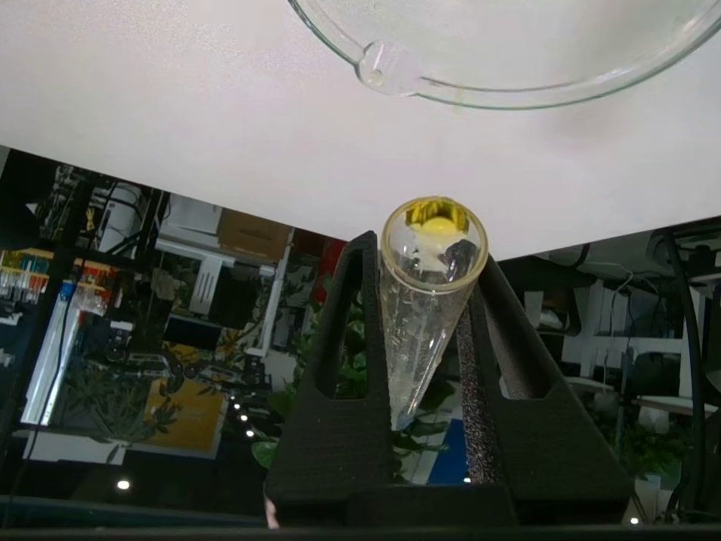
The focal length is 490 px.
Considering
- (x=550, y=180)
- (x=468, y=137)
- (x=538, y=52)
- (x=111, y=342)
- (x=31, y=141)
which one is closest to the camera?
(x=538, y=52)

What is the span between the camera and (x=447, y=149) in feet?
0.839

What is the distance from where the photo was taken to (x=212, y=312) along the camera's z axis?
2.854 metres

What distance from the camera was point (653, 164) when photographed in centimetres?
22.2

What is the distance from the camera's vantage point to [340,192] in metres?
0.363

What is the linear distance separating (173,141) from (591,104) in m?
0.269

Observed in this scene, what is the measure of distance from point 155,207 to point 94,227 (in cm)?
33.9

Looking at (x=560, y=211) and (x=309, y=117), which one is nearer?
(x=309, y=117)

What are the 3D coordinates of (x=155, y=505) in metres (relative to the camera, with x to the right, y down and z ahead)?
(-1.164, 1.338, 2.790)

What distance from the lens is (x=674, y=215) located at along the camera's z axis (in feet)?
0.894

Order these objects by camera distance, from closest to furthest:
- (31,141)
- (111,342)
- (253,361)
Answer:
(31,141) → (111,342) → (253,361)

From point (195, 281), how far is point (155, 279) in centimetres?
21.4

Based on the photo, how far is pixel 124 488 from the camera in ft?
8.930

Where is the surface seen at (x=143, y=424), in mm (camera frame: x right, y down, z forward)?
(-1210, 856, 2732)

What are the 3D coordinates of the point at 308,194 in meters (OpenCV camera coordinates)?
(-0.041, -0.060, 0.386)

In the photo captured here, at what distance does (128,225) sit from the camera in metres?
2.450

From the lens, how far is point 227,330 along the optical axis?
114.60 inches

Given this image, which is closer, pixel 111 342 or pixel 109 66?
pixel 109 66

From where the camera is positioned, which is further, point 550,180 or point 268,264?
point 268,264

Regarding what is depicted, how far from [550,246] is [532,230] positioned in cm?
3.7

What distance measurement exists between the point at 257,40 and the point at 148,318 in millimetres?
2726

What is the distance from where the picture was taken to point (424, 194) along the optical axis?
0.327m

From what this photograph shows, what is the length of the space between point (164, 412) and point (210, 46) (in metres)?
2.914
